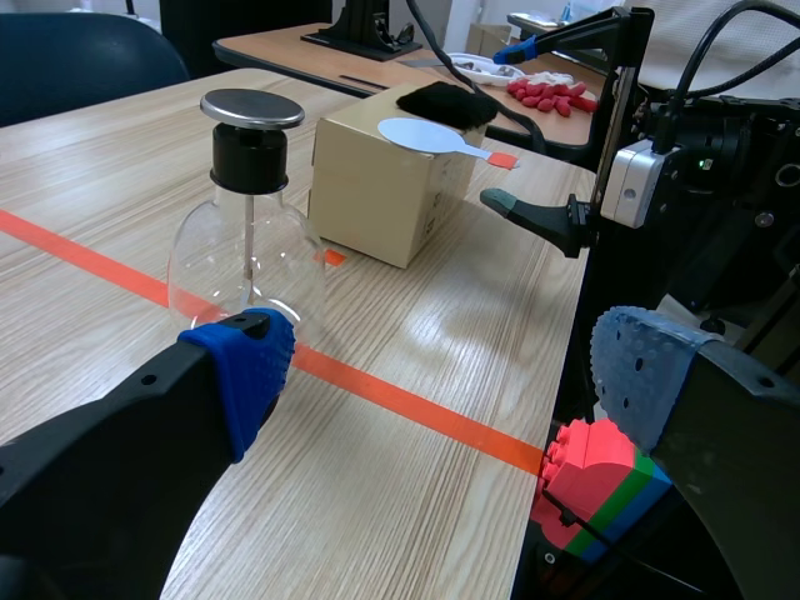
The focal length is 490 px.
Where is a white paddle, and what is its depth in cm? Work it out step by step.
Location: (431, 135)
Opposite edges: (378, 125), (509, 155)
Span in pixels = sqrt((509 - 378)**2 + (155 - 125)**2) = 134 px
Physical span ~ 10.5 cm
Distance = focal length * physical span / span in pixels = 490 * 10.5 / 134 = 38.4 cm
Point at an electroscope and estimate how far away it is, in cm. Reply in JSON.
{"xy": [250, 238], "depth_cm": 26.4}
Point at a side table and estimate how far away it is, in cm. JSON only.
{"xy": [328, 63], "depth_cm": 89.1}
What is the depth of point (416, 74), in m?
0.941
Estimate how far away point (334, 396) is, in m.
0.305
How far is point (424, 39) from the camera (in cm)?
118.0
